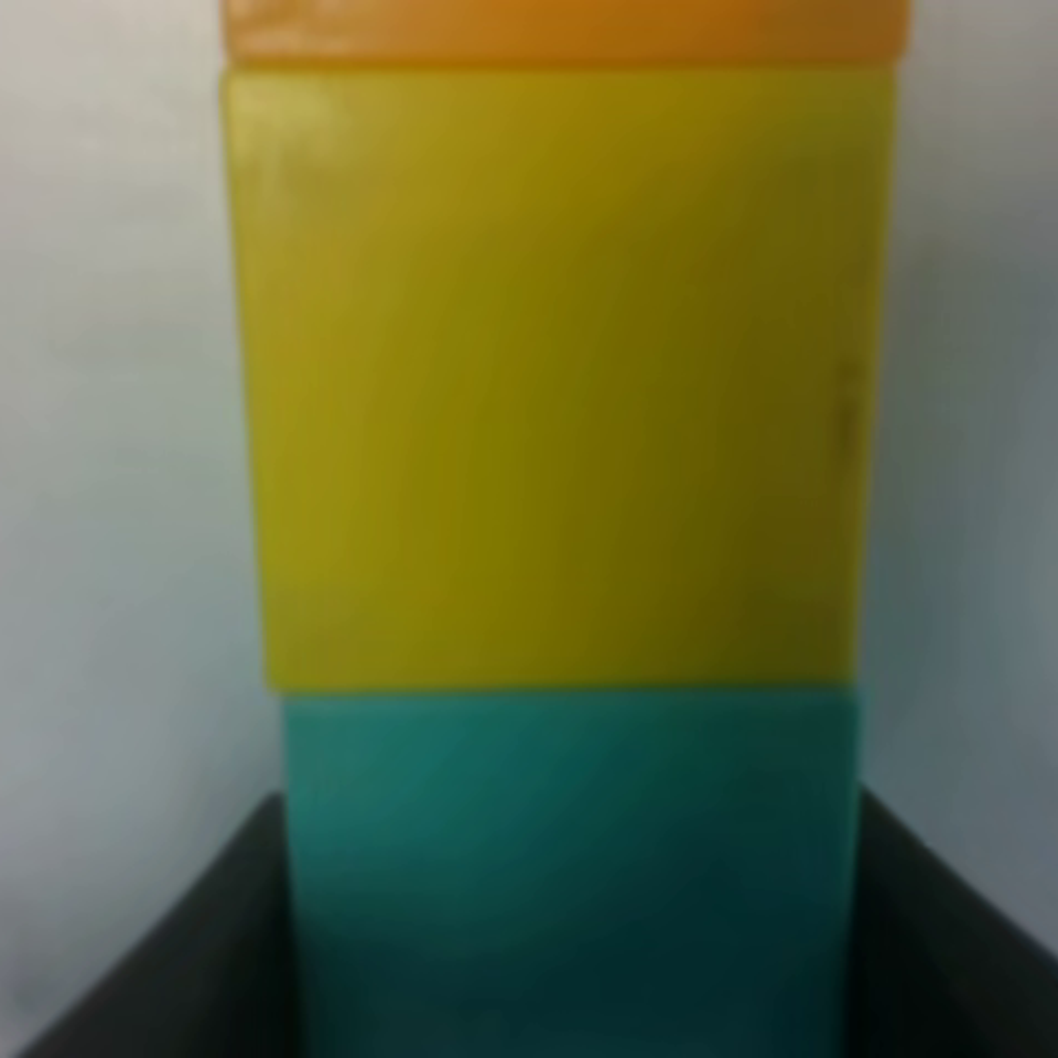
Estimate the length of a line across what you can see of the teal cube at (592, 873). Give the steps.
Real size ≈ 4.5 cm
Edges: (294, 873), (851, 873)
Size in pixels = 851 - 294 = 557 px
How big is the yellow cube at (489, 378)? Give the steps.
Real size ≈ 4.5 cm
Edges: (247, 380), (870, 377)
Size in pixels = sqrt((870 - 247)^2 + (380 - 377)^2) = 623 px
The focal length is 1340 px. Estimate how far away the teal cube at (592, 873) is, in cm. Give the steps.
Distance from the camera = focal length * real size / size in pixels = 1340 * 4.5 / 557 = 10.8 cm
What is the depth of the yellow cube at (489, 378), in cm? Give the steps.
Distance from the camera = focal length * real size / size in pixels = 1340 * 4.5 / 623 = 9.7 cm
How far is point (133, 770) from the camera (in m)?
0.139
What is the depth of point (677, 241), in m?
0.095
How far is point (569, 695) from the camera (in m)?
0.105
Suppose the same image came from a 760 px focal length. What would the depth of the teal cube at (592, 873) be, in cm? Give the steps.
Distance from the camera = focal length * real size / size in pixels = 760 * 4.5 / 557 = 6.1 cm
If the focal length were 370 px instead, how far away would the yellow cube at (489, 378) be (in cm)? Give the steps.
Distance from the camera = focal length * real size / size in pixels = 370 * 4.5 / 623 = 2.7 cm
